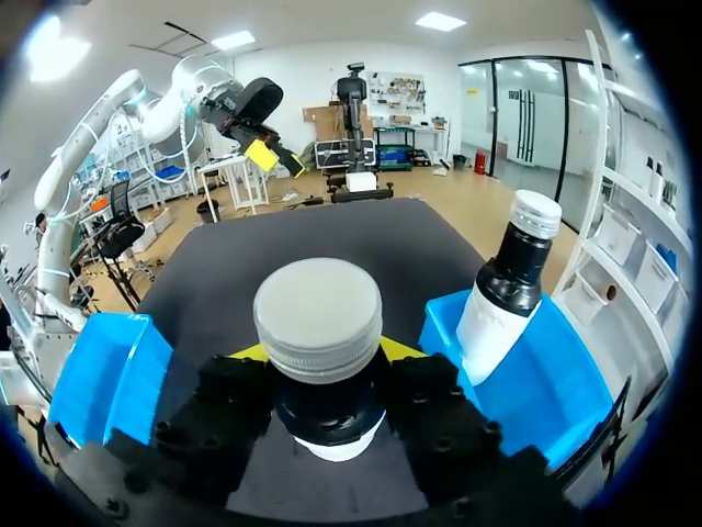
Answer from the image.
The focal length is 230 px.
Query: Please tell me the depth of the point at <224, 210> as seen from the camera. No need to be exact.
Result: 2.78 metres
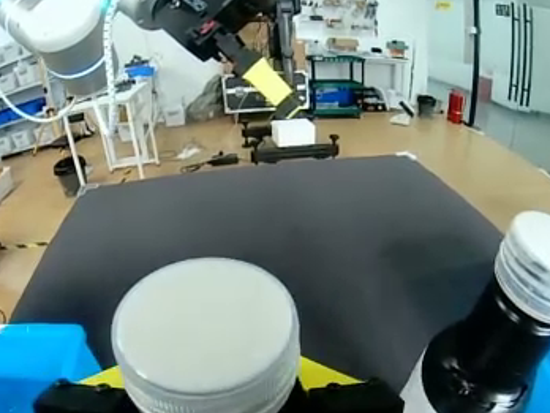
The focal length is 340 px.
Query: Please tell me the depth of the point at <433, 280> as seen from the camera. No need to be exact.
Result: 0.35 metres
